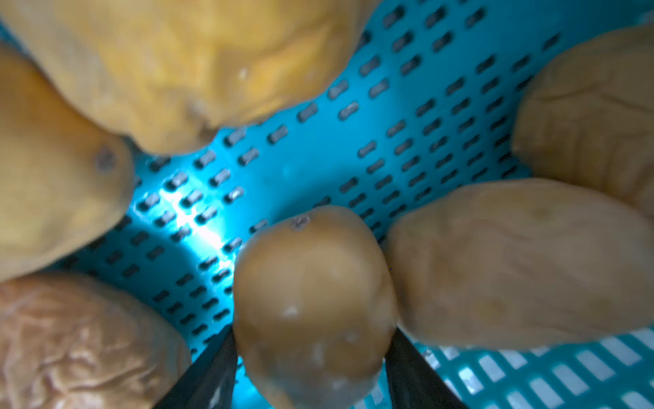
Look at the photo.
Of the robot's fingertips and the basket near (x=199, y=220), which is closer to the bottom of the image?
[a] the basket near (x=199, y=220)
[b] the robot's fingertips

[b]

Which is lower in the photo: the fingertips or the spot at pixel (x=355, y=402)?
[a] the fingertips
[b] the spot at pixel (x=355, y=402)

[b]

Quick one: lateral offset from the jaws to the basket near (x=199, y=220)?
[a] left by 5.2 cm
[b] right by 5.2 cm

[a]

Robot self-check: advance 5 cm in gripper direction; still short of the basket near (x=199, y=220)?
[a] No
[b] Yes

[a]

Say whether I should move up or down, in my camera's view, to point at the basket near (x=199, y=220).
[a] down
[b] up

[b]

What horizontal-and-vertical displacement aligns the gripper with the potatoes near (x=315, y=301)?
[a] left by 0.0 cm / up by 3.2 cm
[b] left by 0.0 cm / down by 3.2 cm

[a]

